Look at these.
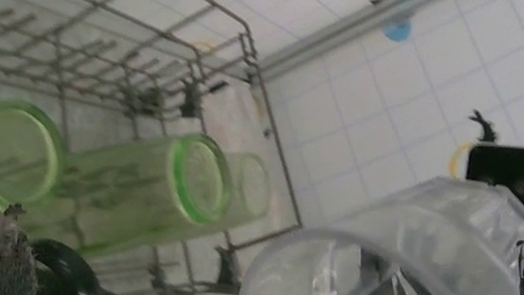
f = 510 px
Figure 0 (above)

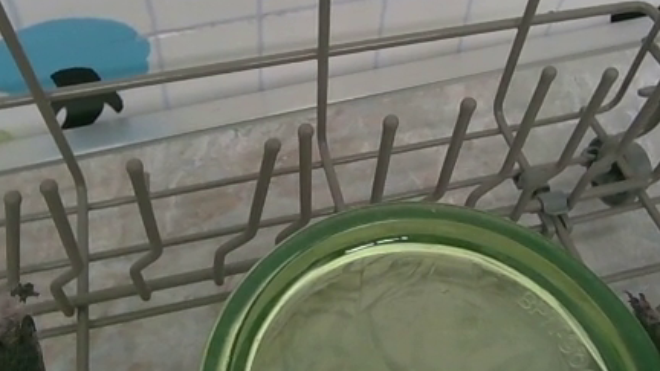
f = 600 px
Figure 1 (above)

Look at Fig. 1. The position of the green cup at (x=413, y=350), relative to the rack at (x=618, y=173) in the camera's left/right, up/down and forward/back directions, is 13 centimetres left, 1 centimetre down and 19 centimetres back.
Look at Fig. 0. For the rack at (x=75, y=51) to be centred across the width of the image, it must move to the right.
